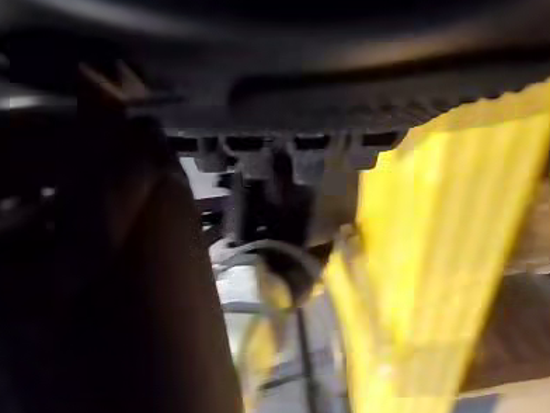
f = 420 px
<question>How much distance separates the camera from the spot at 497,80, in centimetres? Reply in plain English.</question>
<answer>The range from the camera to the spot at 497,80 is 6.2 centimetres.</answer>
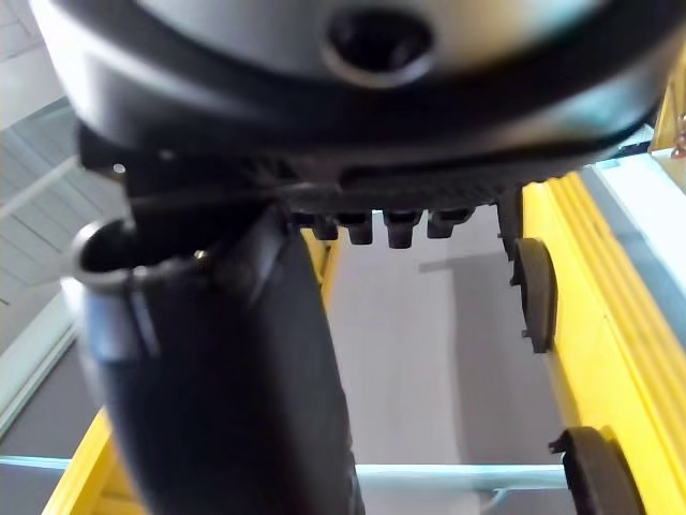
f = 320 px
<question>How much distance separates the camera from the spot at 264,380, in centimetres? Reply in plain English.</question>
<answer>The range from the camera to the spot at 264,380 is 6.2 centimetres.</answer>
